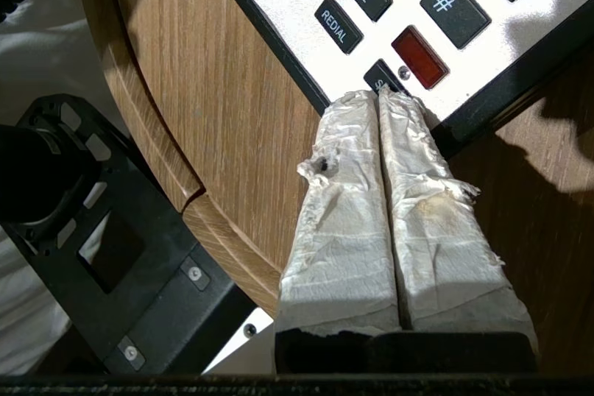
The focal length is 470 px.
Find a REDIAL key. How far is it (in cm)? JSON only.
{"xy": [338, 25], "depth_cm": 12.9}
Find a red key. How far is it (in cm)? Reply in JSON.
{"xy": [420, 57], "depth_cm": 11.7}
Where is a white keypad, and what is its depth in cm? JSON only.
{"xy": [504, 25], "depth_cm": 10.3}
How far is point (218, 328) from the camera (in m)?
0.393
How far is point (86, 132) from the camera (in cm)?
46.2
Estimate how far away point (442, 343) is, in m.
0.065
